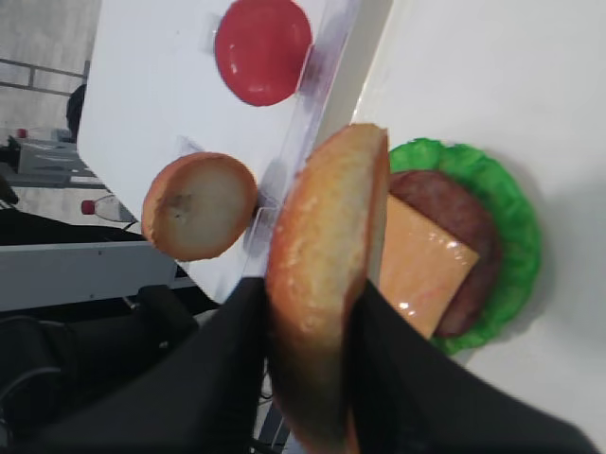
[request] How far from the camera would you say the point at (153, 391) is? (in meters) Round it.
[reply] 0.07 meters
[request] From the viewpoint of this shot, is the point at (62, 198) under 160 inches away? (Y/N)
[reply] Y
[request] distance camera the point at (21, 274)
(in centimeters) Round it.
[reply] 84 centimeters
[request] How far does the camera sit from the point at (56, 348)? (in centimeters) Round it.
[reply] 42 centimeters
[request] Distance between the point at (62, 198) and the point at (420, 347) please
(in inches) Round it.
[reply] 123 inches
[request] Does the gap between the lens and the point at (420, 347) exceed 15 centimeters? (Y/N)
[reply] N
